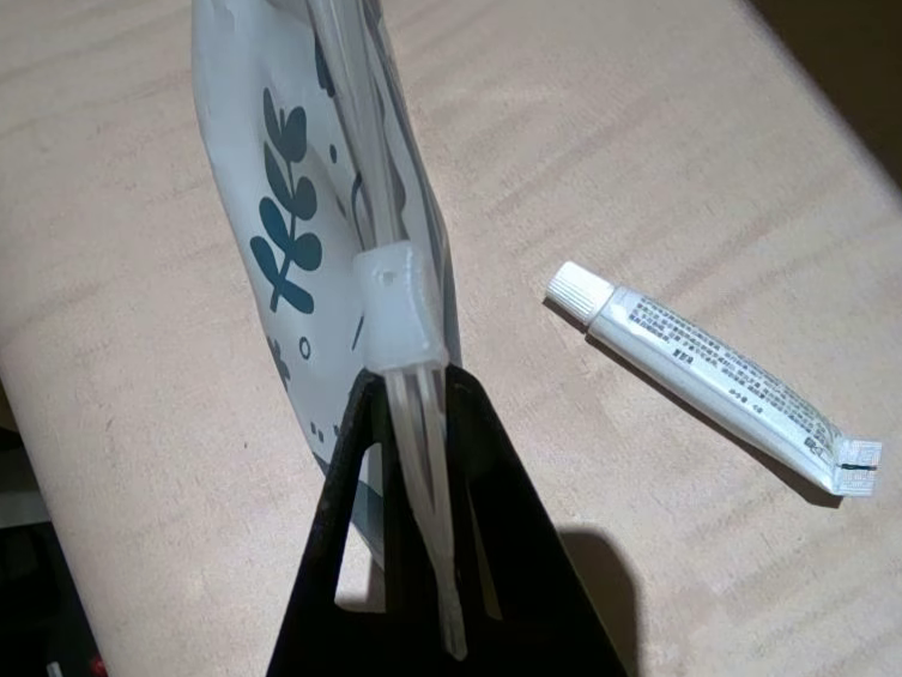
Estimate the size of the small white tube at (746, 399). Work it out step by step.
Physical size ≈ 7.8 cm
Edge pixels: (553, 277), (874, 481)
Apparent size = sqrt((874 - 553)^2 + (481 - 277)^2) = 380 px
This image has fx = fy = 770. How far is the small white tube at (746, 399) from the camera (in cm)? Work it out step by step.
Distance from the camera = focal length * physical size / apparent size = 770 * 7.8 / 380 = 15.8 cm
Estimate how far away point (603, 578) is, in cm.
16.2
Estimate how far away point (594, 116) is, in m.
0.19
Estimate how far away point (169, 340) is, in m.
0.19
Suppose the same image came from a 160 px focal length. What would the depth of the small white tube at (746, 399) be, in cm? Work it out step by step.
Distance from the camera = focal length * physical size / apparent size = 160 * 7.8 / 380 = 3.3 cm
